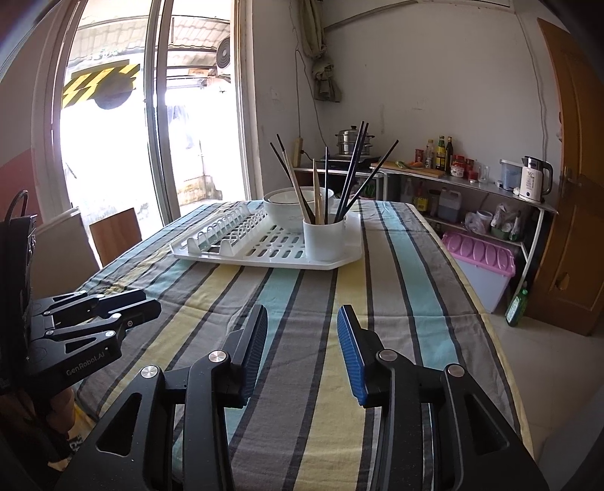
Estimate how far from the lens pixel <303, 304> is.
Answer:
29.7 centimeters
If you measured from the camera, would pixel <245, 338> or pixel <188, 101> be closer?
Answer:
pixel <245, 338>
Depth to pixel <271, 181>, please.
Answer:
162.5 centimeters
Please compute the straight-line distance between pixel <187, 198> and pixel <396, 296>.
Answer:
288.2 centimeters
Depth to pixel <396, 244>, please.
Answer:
43.5 centimeters
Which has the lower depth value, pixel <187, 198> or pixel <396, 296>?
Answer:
pixel <396, 296>
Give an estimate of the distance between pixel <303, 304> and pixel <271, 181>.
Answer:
146.8 centimeters
